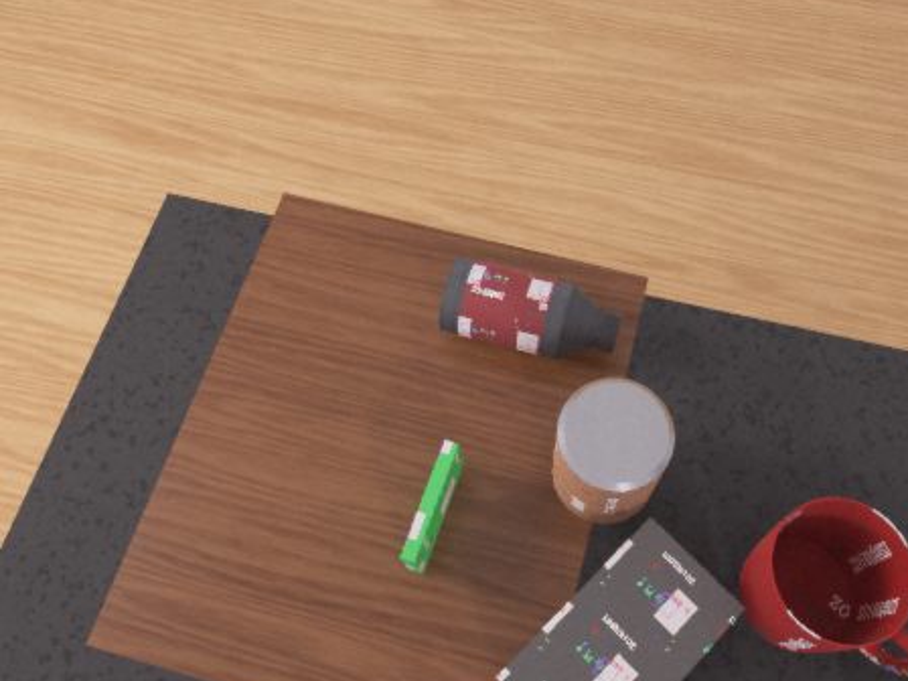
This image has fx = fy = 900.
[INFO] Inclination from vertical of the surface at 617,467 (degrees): 90
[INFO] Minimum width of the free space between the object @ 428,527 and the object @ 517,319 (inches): 3.5
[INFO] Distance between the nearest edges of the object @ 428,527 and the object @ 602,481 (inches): 2.6
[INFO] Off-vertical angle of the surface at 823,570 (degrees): 89
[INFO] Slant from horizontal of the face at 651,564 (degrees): 0
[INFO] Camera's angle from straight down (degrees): 23
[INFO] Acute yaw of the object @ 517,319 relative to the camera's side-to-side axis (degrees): 17
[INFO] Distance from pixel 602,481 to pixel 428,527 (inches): 5.1
